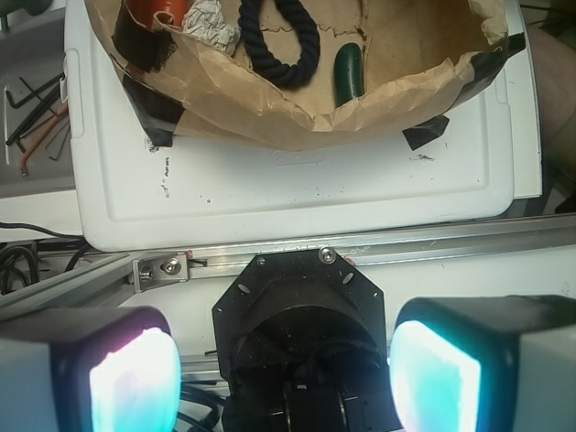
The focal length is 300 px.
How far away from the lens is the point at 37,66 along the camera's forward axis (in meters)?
0.398

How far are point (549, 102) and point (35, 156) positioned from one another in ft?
2.248

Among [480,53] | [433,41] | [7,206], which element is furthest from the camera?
[7,206]

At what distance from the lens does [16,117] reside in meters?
0.404

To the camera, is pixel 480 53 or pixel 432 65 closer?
pixel 480 53

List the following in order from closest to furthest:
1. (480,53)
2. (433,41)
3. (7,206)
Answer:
(480,53) < (433,41) < (7,206)

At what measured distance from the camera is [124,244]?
283mm

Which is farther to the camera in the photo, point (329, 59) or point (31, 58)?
point (31, 58)

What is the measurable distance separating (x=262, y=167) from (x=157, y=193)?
0.342 ft

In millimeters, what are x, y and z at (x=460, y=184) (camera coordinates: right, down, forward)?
(166, -31, 292)

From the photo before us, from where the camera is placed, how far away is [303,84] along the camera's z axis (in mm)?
277

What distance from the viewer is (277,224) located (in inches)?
11.25

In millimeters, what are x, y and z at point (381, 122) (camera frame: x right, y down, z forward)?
(52, -52, 169)

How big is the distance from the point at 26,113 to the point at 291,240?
44.8 cm

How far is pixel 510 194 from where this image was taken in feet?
0.968

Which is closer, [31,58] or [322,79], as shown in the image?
[322,79]

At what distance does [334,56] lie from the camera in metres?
0.278

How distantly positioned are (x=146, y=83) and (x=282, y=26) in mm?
158

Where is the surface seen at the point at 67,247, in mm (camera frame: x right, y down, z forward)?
(-238, 34, 304)

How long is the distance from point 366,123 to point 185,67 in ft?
0.335

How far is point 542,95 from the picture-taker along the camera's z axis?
0.335 meters

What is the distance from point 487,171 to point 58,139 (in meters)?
0.540

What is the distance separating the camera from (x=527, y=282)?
0.975ft
